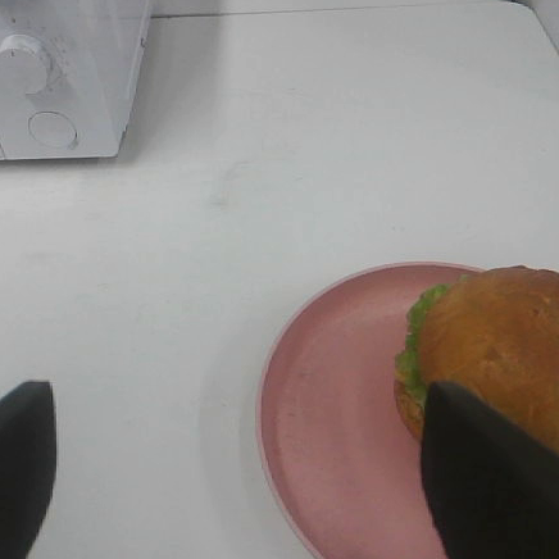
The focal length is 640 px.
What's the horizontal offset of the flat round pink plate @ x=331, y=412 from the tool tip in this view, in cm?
5.8 centimeters right
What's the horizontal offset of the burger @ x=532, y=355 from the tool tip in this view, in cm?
13.4 centimeters right
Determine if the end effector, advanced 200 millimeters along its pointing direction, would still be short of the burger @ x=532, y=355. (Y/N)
N
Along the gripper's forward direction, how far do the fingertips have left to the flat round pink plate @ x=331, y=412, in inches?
8.7 inches
